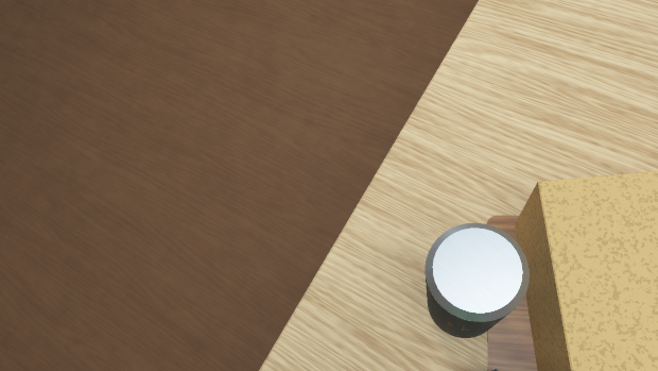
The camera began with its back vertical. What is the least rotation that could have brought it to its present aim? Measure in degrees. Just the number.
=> 66
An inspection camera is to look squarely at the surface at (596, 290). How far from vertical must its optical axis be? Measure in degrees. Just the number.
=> 0
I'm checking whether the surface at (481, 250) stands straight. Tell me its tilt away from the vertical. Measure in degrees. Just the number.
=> 90
